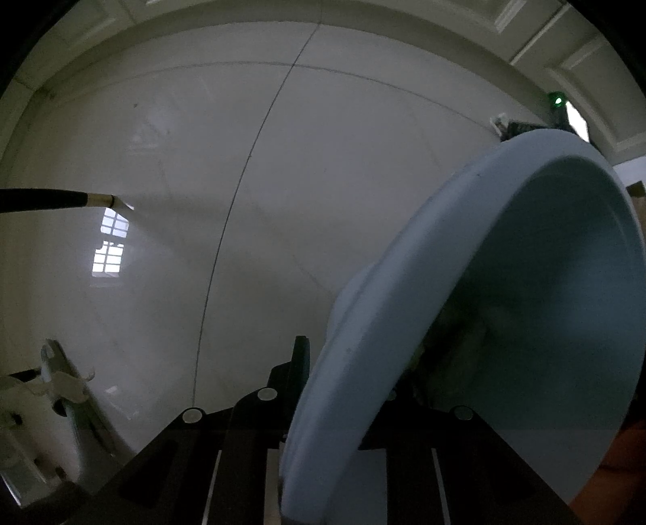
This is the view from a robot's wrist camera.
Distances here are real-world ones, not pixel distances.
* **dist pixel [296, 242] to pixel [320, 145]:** 7.7 centimeters.
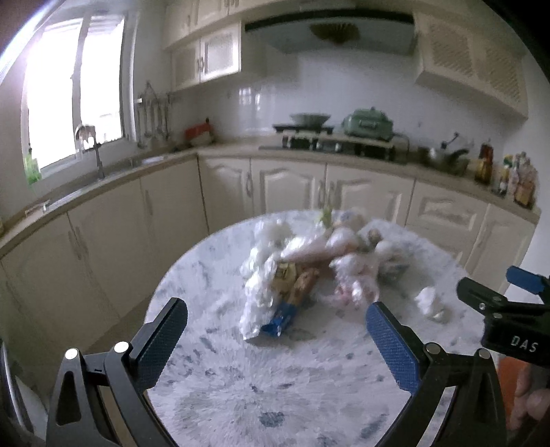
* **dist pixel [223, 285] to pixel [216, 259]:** 7.1 centimeters.
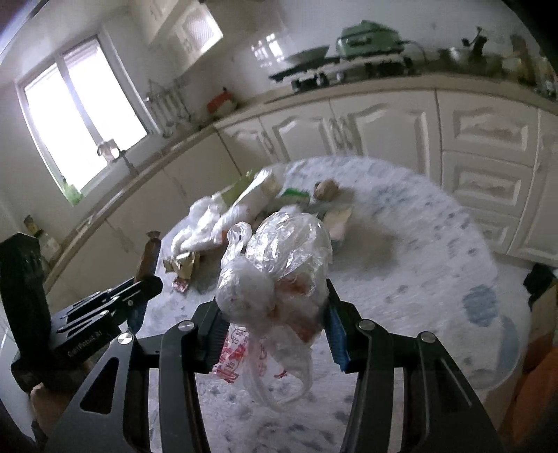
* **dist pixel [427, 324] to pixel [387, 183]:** 18.8 centimeters.
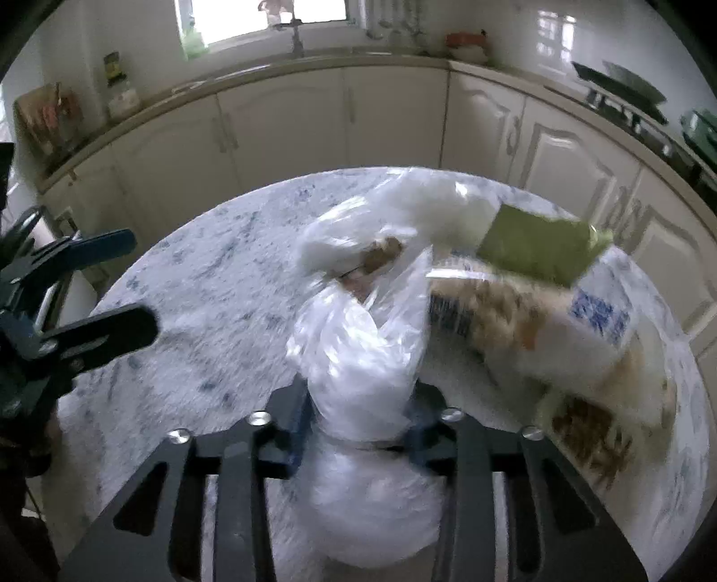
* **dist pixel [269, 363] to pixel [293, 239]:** 8.5 centimeters.
